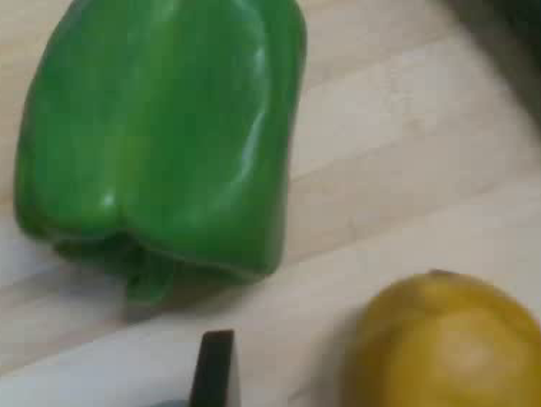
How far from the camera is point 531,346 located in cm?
19.2

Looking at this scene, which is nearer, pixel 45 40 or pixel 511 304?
pixel 511 304

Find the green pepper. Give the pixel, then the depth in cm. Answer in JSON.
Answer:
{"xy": [163, 118], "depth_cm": 19.6}

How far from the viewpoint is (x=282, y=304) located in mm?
245

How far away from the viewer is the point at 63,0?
262mm

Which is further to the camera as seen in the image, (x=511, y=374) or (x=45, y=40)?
(x=45, y=40)

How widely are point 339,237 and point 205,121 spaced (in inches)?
2.72

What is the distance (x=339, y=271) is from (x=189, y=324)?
4.5cm

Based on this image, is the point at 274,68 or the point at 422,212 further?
the point at 422,212

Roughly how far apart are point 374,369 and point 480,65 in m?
0.105

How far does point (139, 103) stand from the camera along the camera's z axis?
197mm

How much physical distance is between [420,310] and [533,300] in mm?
62

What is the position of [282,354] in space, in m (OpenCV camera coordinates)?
(0.003, 0.043, 0.243)

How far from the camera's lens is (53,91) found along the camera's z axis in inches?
7.79

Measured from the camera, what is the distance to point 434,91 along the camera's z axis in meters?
0.254

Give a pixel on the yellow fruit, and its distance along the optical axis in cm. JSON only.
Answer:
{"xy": [460, 383], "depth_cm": 18.5}

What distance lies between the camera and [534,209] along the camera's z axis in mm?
247

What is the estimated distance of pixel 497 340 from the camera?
189mm

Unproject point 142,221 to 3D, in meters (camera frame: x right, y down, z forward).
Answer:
(-0.028, 0.004, 0.189)
